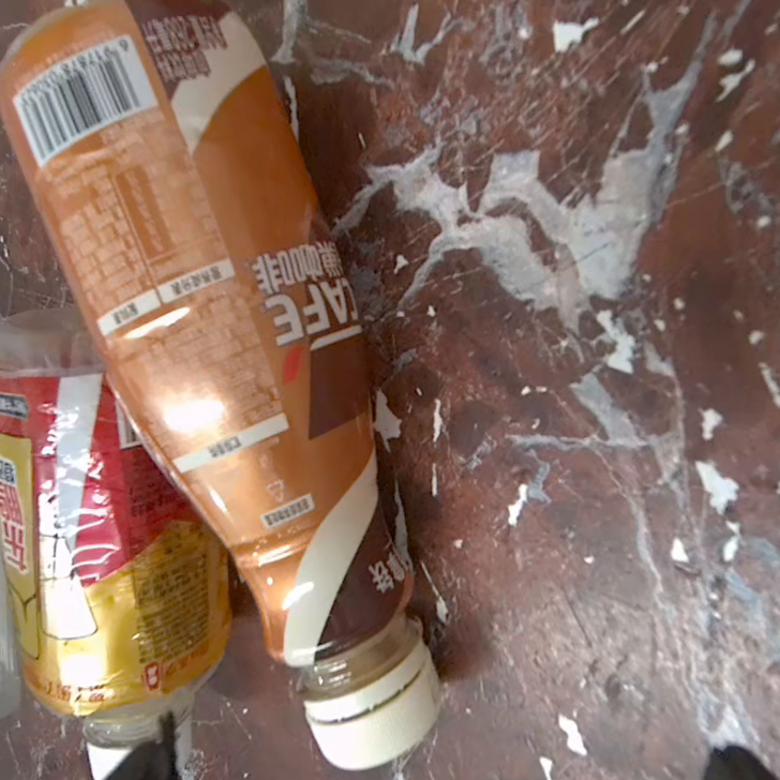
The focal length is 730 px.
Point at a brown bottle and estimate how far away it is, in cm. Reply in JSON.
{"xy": [138, 98], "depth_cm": 14.1}
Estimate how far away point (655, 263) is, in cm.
14.0
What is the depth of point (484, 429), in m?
0.169
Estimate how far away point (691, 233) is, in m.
0.135
